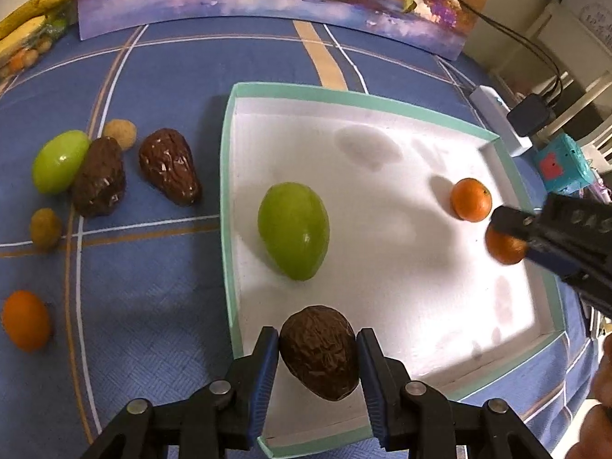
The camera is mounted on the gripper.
> Suppose a camera move to centre the blue cloth at (149,282) is too small. Which side of centre will the blue cloth at (149,282) still be on, right or left?
Left
> In a list sorted by increasing x-coordinate, would an object exactly at the image centre come before or after the tray at (401,106)?
Before
> If the tray at (401,106) were dragged vertically to the bottom of the photo, would the bottom-right quarter contain it?
Yes
